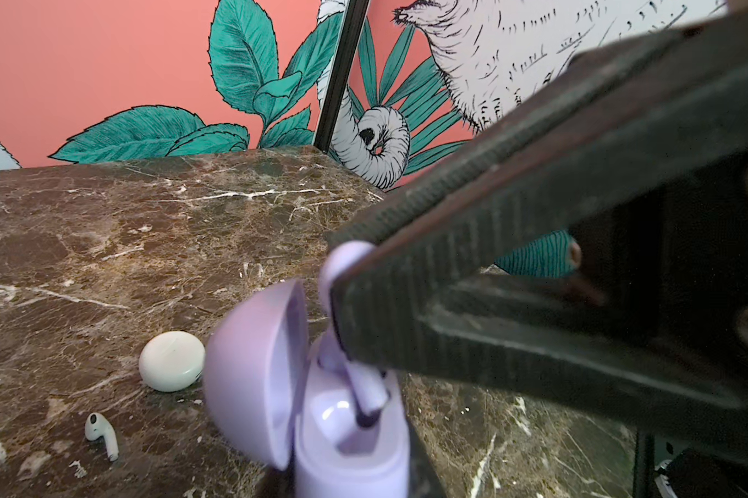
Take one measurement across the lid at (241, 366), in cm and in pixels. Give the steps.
Real span ~ 2.0 cm
Endpoints: (205, 361), (301, 376)
Span in the image = sqrt((301 - 205)**2 + (376 - 361)**2) = 97 px
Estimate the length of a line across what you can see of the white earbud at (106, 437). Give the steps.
Real span ~ 2.7 cm
Endpoints: (87, 420), (118, 448)
Span in the image = sqrt((118 - 87)**2 + (448 - 420)**2) = 42 px
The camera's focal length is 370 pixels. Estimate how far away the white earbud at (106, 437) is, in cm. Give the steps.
Distance from the camera = focal length * real span / span in the image = 370 * 2.7 / 42 = 23.8 cm
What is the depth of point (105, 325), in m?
0.329
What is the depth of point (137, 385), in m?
0.293
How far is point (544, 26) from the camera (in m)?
0.608
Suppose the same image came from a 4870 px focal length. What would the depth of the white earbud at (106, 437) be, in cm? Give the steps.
Distance from the camera = focal length * real span / span in the image = 4870 * 2.7 / 42 = 313.1 cm
